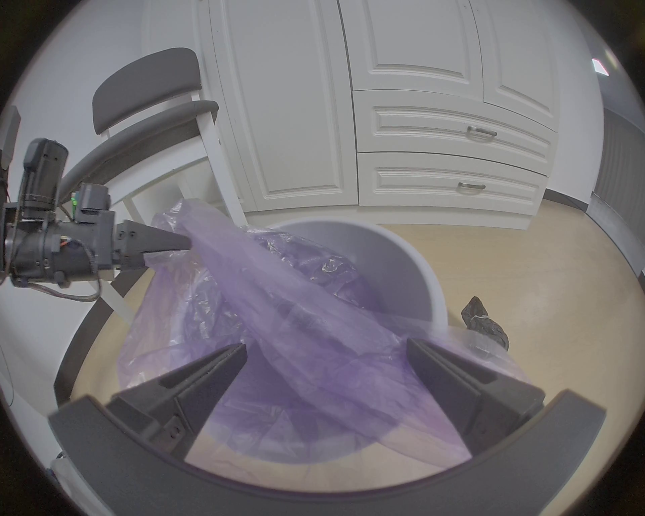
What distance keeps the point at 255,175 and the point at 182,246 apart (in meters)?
0.534

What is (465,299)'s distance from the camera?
13.41 inches

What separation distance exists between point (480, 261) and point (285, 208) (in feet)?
2.309

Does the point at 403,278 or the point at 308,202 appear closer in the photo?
the point at 403,278

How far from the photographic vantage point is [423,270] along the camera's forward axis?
0.422 ft

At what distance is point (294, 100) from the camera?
15.59 inches

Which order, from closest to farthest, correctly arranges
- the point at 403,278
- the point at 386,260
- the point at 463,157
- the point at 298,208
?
the point at 403,278
the point at 386,260
the point at 463,157
the point at 298,208

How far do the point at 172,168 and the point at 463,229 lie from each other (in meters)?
0.846

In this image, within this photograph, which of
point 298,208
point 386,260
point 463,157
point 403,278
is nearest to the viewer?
point 403,278

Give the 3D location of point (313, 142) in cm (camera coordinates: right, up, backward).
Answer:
(-2.8, 35.7, -47.7)

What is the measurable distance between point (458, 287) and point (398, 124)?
0.473 m

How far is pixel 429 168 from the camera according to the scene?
45.6 cm

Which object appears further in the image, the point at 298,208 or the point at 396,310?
the point at 298,208

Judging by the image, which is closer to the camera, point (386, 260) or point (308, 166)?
point (386, 260)

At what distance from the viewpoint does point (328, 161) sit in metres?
0.511

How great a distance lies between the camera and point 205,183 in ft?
2.012

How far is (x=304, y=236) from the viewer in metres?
0.228

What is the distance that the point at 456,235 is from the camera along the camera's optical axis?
0.529 meters

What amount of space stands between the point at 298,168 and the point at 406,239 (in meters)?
0.435

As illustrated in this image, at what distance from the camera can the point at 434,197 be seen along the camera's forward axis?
514 mm

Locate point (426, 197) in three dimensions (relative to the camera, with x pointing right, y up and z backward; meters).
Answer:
(0.351, 0.209, -0.521)

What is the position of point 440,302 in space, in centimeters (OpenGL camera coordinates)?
(8.1, -3.0, -10.4)

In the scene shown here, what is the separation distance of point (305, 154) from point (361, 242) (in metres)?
0.447
